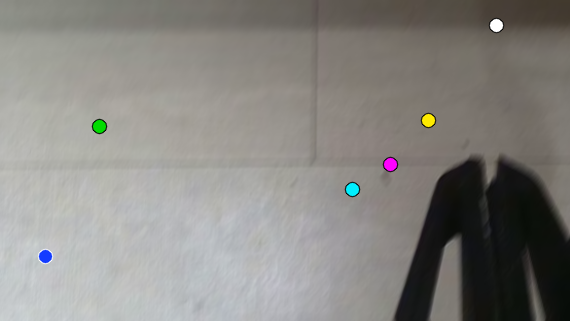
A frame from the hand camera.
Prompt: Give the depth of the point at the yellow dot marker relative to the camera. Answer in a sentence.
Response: Along the camera's viewing axis, the point at the yellow dot marker is 59.9 centimeters out.

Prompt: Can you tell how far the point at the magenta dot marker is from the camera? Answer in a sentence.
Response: Seen from the camera, the point at the magenta dot marker lies at a depth of 60.1 centimeters.

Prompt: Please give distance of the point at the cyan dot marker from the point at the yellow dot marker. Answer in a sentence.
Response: The 3D distance between the point at the cyan dot marker and the point at the yellow dot marker comes to 9.3 centimeters.

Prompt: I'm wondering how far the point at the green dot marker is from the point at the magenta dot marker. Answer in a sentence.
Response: The estimated distance from the point at the green dot marker to the point at the magenta dot marker is 27.3 centimeters.

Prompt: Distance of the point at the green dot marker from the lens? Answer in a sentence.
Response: The point at the green dot marker appears at a camera distance of 67.2 centimeters.

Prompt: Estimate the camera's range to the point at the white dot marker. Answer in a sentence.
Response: The distance from the camera to the point at the white dot marker is 59.6 centimeters.

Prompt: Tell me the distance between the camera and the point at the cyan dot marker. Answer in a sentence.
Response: The distance between the lens and the point at the cyan dot marker is 60.6 centimeters.

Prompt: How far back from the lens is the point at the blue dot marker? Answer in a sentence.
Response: The point at the blue dot marker lies at roughly 66.6 centimeters from the camera.

